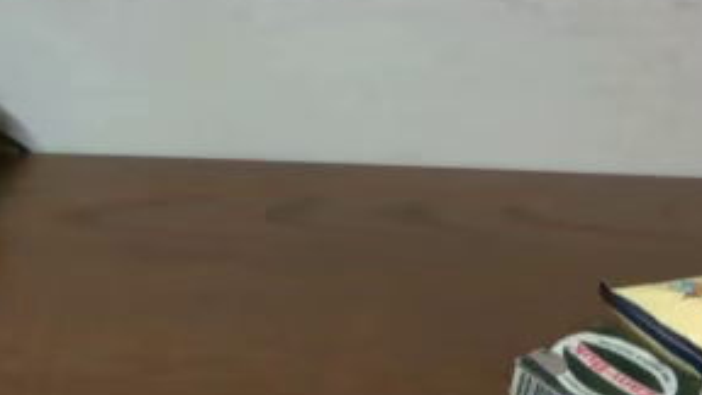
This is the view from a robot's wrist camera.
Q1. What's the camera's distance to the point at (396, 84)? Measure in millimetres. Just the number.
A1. 603

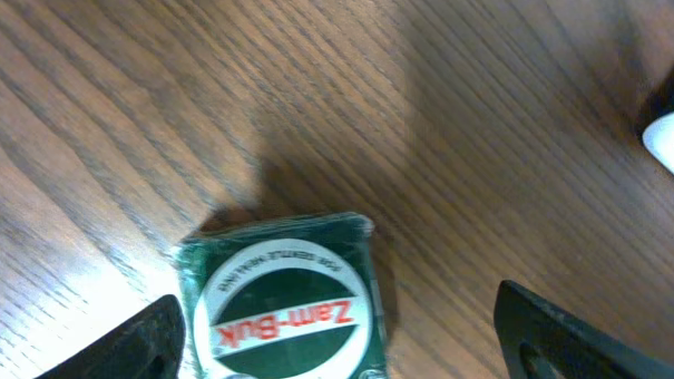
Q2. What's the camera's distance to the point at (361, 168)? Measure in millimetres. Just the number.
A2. 146

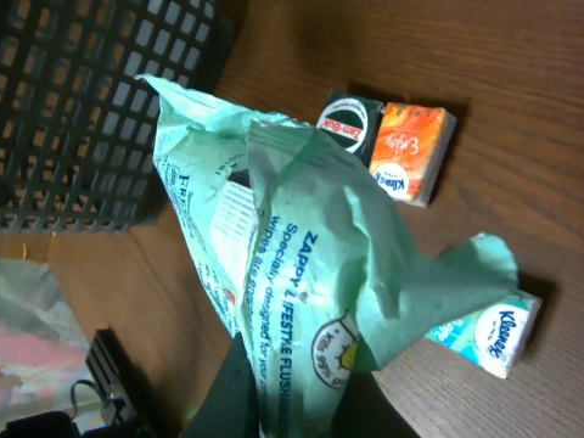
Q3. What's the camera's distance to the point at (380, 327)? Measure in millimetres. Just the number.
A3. 65

